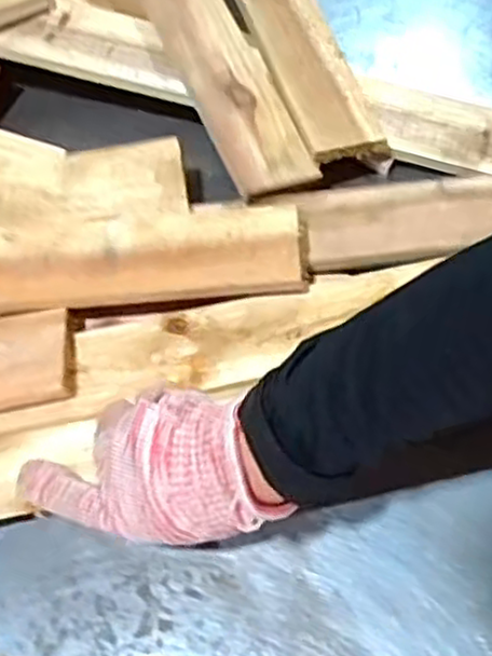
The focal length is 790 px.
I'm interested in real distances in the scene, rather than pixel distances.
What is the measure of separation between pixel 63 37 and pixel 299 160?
8.93 inches

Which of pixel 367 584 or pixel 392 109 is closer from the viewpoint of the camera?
pixel 367 584

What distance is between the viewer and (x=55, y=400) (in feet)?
1.713

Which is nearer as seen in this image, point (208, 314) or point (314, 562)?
point (314, 562)

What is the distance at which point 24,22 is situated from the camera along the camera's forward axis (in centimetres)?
64.1

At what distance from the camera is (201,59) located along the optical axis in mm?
594

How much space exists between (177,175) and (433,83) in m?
0.255

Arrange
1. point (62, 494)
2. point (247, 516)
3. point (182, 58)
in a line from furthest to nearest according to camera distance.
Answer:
point (182, 58)
point (62, 494)
point (247, 516)

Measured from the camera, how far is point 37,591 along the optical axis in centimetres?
49.7

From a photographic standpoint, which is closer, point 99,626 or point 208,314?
point 99,626

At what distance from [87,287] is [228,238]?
9.8 centimetres

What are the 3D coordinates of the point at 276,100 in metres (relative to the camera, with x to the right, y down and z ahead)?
(0.024, -0.173, 0.592)

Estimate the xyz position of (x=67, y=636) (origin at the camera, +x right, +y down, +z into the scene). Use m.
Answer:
(-0.104, 0.181, 0.483)

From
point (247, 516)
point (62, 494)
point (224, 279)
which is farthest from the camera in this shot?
point (224, 279)

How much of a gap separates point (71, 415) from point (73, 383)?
0.021 meters

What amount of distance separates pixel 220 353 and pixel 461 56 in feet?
1.177

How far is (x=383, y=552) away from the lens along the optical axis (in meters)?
0.485

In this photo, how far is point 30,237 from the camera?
54.3 cm

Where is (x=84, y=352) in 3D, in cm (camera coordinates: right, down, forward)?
(-10.7, 1.6, 53.9)

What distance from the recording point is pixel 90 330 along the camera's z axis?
54.7cm

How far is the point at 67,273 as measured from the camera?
0.532 m

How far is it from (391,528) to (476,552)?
5.4 centimetres

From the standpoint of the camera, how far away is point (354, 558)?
1.593 ft
